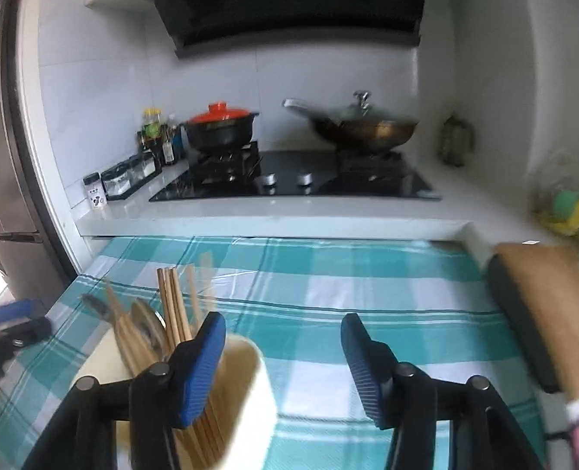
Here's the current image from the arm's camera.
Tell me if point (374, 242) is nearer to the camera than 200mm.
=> No
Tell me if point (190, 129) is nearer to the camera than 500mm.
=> No
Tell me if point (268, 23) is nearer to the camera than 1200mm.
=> Yes
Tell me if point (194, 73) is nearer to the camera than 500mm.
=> No
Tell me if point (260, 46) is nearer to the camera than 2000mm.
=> Yes
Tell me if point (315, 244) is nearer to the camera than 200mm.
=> No
